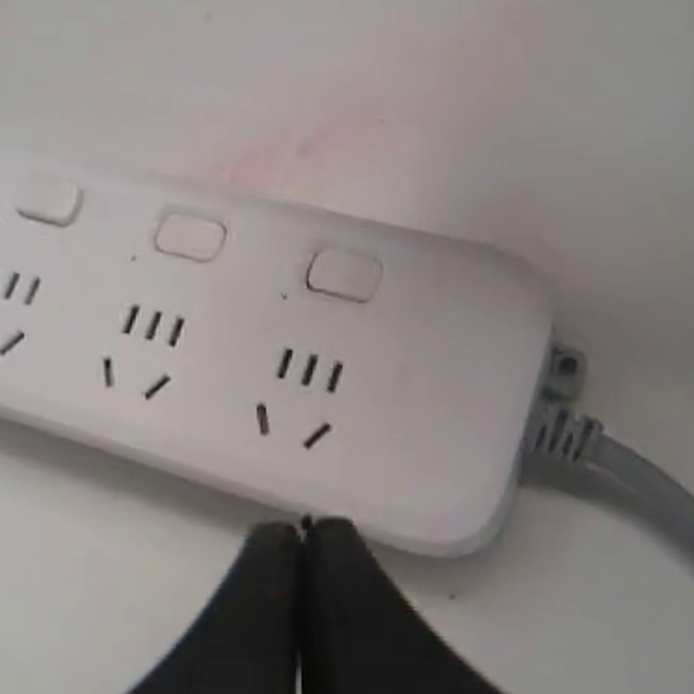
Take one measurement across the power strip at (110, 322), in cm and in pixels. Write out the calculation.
Physical size ≈ 6.9 cm
Edges: (80, 439), (148, 176)
Size in pixels = √((148 − 80)² + (439 − 176)²) = 272 px
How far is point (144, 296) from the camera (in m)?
0.22
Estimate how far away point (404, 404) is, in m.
0.20
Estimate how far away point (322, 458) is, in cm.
20.0
